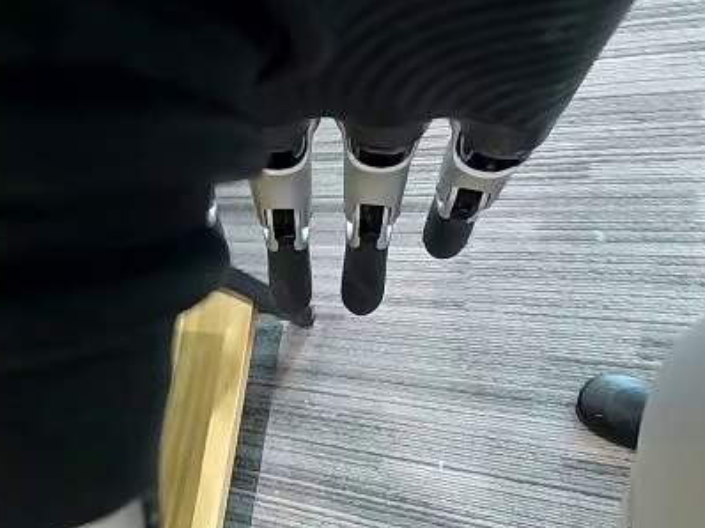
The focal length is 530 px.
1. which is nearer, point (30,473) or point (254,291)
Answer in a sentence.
Point (30,473) sits closer.
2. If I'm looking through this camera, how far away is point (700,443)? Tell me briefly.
Roughly 152 mm from the viewpoint.
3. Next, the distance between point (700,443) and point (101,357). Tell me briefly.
Just about 164 mm.
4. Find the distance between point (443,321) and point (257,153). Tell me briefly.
About 522 mm, straight-line.
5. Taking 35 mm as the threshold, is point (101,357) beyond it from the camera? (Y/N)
Y.
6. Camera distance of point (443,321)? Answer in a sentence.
I'd estimate 581 mm.
